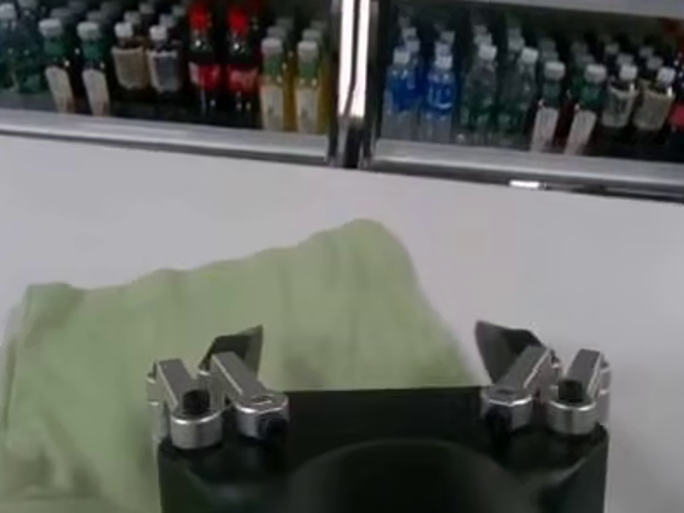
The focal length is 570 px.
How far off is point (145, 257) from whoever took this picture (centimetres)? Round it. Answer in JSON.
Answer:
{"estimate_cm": 28}
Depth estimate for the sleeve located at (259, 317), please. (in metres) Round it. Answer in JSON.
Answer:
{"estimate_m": 0.25}
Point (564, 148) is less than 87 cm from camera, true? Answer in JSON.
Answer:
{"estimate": false}
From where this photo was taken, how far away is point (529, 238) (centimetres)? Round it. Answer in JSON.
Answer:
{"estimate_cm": 30}
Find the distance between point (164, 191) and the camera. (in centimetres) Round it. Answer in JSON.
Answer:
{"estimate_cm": 32}
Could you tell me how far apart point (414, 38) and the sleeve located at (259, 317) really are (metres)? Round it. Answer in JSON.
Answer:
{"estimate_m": 1.03}
